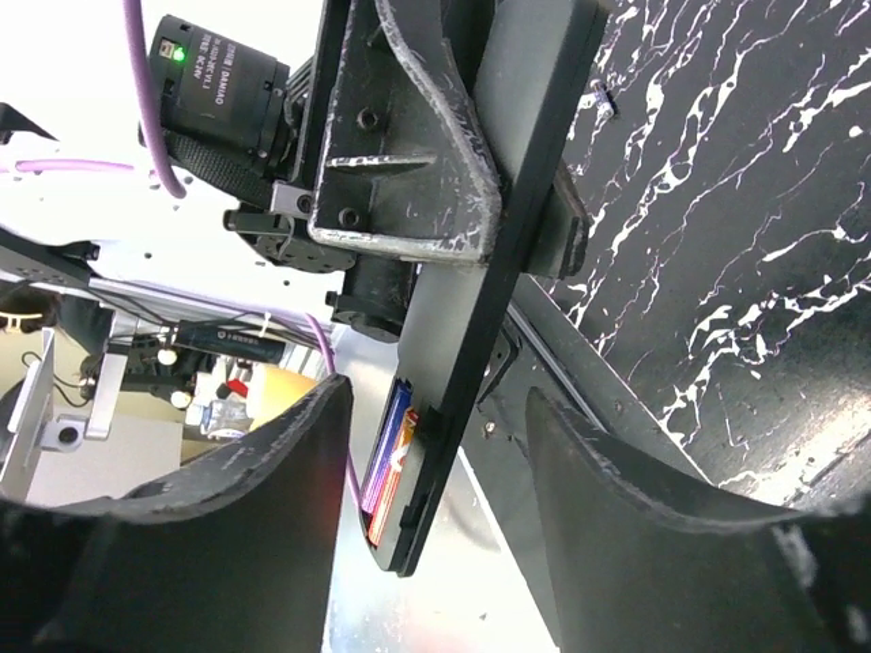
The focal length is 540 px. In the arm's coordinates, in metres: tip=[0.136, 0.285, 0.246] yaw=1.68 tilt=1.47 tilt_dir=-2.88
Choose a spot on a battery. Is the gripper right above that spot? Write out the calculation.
Battery: at (400, 395)
Spot straight below the gripper: (434, 401)
Error right in the image ≈ -0.003 m
Error up in the image ≈ 0.000 m
Image right, in the arm's axes = (cos(yaw), sin(yaw)) = (cos(1.68), sin(1.68)) = (-0.109, 0.994)
Image up, in the arm's axes = (-sin(yaw), cos(yaw)) = (-0.994, -0.109)
Move = error right × image right + error up × image up = -0.003 × (-0.109, 0.994) + 0.000 × (-0.994, -0.109) = (0.000, -0.003) m
New position = tip + move = (0.136, 0.285) + (0.000, -0.003) = (0.136, 0.282) m
Distance to move = √(0.000² + (-0.003)²) = 0.003 m
Lined up (within 0.02 m)? 0.003 < 0.02, so yes
